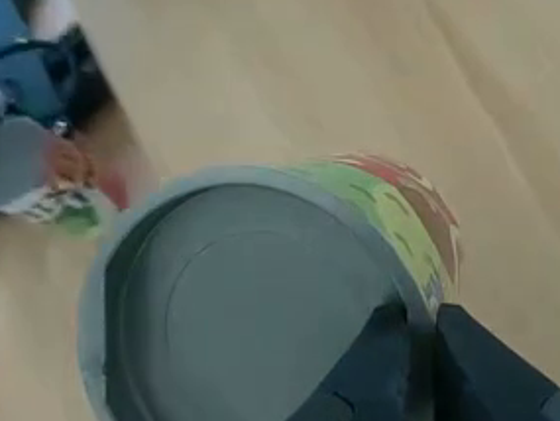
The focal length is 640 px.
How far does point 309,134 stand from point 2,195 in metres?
0.256

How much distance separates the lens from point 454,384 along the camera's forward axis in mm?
79

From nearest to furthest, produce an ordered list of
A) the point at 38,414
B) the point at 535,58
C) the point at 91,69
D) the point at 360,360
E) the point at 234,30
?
the point at 360,360 → the point at 535,58 → the point at 234,30 → the point at 38,414 → the point at 91,69

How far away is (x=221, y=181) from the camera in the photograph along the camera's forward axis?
0.113 m

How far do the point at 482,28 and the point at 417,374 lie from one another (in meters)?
0.203

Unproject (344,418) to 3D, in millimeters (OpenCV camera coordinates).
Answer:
(7, 22, 65)

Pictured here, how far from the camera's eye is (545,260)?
217mm

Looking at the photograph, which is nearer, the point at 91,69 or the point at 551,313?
the point at 551,313

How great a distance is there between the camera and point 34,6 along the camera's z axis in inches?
24.17

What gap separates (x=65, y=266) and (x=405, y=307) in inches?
17.73

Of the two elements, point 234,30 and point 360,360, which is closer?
point 360,360

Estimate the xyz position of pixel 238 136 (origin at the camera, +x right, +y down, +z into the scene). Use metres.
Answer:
(-0.017, -0.033, 0.292)

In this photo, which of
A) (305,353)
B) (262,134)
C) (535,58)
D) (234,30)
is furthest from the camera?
(234,30)

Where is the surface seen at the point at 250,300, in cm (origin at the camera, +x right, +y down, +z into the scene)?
(-0.5, 1.7, 12.1)

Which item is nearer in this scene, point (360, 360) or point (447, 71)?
point (360, 360)

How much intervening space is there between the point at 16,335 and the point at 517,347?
16.27 inches

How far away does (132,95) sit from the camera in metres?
0.329

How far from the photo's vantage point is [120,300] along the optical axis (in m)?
0.128

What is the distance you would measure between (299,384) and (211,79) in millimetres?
216

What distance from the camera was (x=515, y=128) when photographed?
237 mm

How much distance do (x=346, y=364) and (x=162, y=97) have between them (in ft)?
0.851

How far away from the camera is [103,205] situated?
48.6cm

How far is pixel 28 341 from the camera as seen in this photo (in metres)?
0.504
